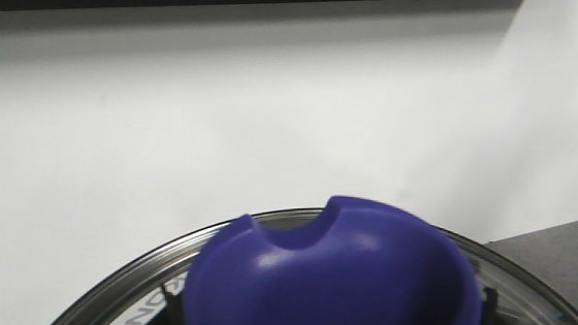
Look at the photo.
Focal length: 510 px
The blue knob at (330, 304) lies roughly 11 mm from the fingertips.
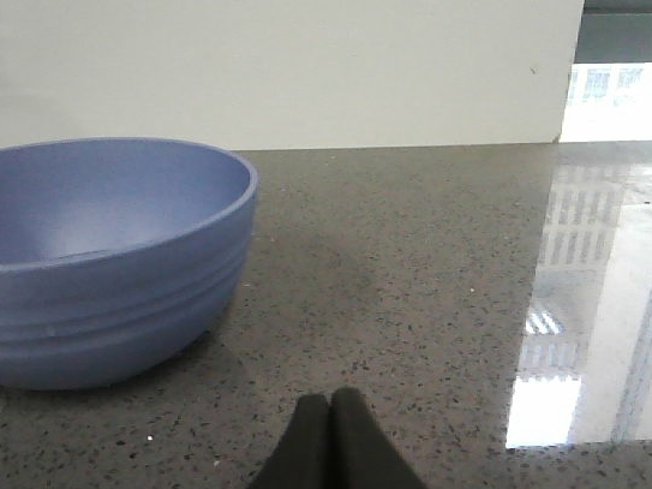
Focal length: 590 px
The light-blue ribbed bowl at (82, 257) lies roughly 100 mm from the fingertips.
